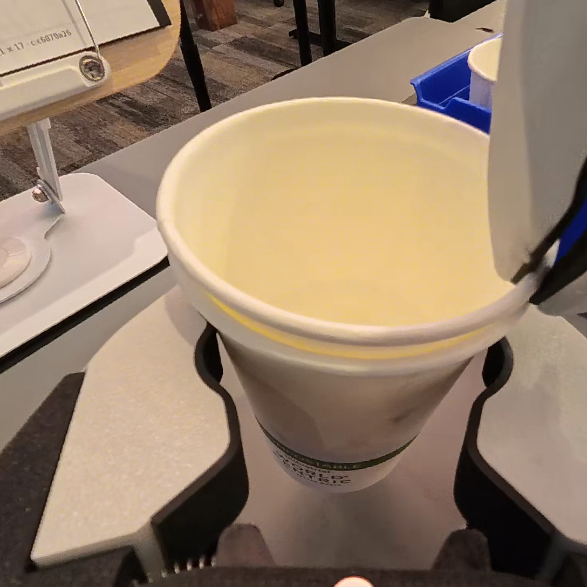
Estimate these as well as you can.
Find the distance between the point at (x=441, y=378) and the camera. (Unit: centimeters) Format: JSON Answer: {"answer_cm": 9.0}
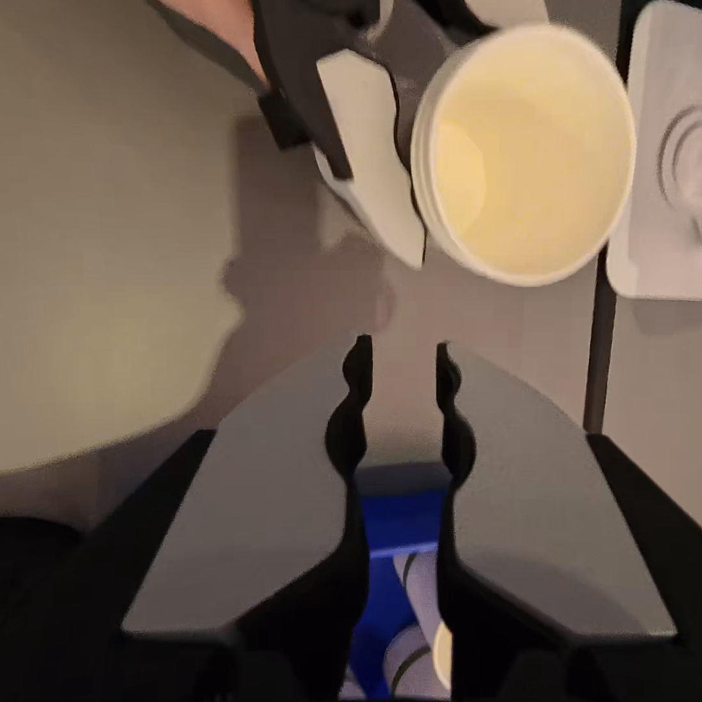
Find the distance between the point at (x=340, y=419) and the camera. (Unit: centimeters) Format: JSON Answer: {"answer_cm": 9.7}
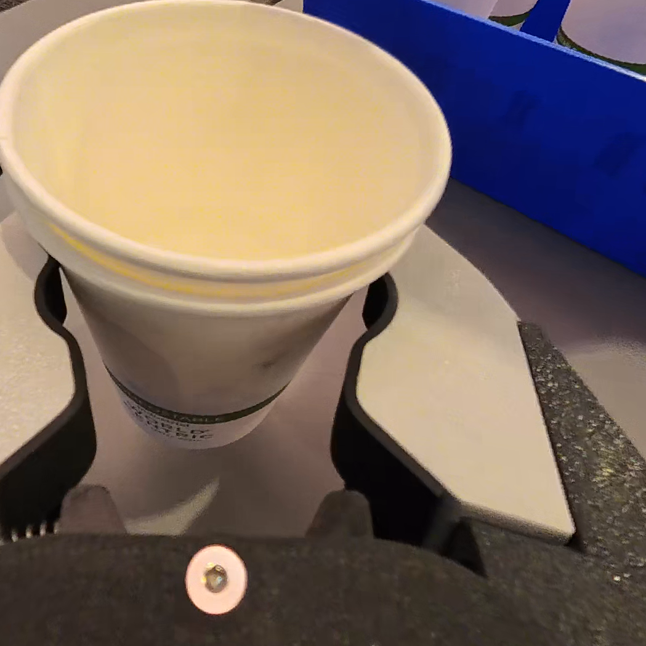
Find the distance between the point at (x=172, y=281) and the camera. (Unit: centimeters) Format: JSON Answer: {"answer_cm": 7.2}
